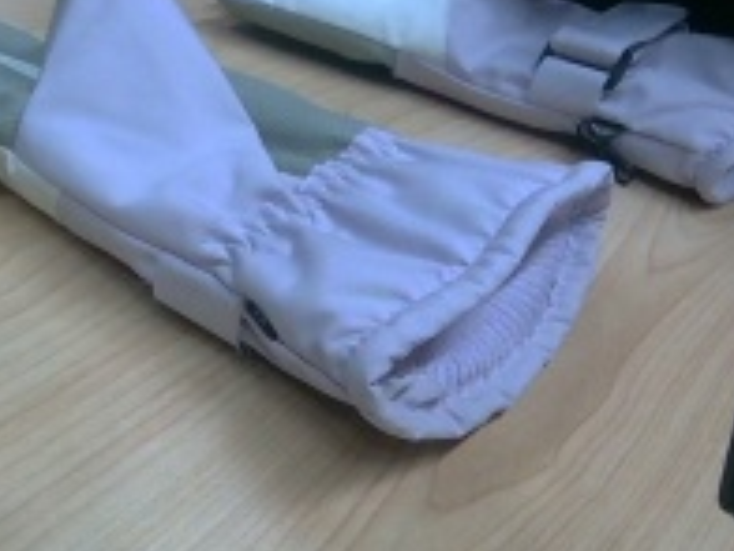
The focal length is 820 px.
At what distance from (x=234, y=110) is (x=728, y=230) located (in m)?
0.17

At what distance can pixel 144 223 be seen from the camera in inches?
7.64

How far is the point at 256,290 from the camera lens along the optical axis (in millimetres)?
173

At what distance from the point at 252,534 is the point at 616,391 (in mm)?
103

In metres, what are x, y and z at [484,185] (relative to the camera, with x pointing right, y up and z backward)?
(0.026, 0.020, -0.193)

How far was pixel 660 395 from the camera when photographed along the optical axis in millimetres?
212

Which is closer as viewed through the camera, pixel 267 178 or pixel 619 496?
pixel 619 496

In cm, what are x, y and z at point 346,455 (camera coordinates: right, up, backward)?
(-0.5, -3.9, -17.5)

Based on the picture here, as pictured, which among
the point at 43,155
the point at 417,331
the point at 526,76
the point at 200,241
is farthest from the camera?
the point at 526,76

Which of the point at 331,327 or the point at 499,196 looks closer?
the point at 331,327

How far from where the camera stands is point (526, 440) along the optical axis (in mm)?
189

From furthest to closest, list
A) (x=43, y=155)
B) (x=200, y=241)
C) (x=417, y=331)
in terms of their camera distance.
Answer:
(x=43, y=155) → (x=200, y=241) → (x=417, y=331)

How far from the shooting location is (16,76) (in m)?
0.25

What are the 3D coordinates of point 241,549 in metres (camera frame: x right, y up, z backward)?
(-0.024, -0.052, -0.149)

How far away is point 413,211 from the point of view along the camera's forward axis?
0.19 metres

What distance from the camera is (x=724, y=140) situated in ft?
0.96

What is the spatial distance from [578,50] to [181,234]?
19.6cm

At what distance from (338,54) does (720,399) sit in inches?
9.07

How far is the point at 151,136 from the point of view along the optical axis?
0.21 meters

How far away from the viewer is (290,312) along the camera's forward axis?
0.17 metres

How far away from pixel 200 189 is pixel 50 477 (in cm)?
7.8

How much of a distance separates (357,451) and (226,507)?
0.109 ft

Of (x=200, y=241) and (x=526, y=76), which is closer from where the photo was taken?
(x=200, y=241)
